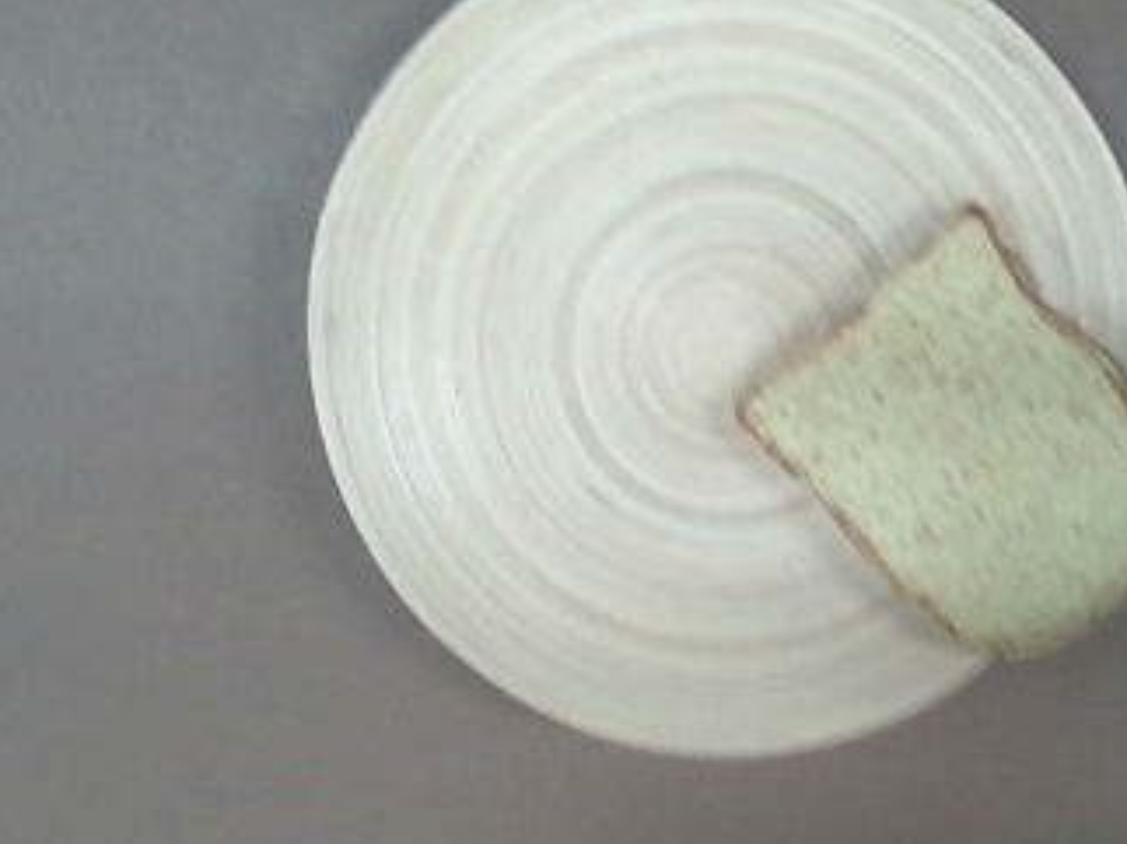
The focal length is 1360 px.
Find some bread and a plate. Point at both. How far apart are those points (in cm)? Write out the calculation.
Bread: pixel (974, 439), depth ≈ 49.0 cm
Plate: pixel (586, 358), depth ≈ 51.5 cm
Difference across the image ≈ 14.6 cm
Depth difference = 51.5 − 49.0 = 2.5 cm
Total distance = √(difference across the image² + depth difference²) = √(14.6² + 2.5²) = 14.8 cm
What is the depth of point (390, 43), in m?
0.502
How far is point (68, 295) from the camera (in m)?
0.513
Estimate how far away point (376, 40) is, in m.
0.502
